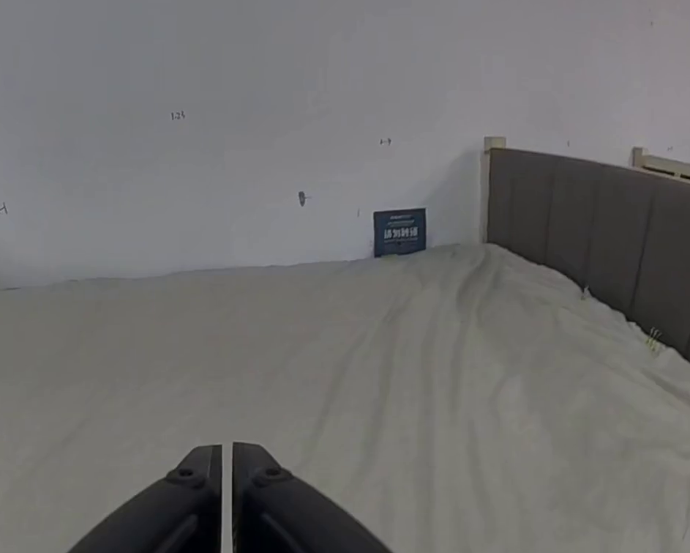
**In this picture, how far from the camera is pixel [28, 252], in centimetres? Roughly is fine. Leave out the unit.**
105

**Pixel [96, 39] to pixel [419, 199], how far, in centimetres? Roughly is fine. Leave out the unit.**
110

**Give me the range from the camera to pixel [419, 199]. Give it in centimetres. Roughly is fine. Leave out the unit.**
132

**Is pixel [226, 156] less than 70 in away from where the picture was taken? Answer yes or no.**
Yes.

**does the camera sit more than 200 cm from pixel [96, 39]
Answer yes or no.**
No.

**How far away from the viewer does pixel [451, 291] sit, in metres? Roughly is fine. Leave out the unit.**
0.91

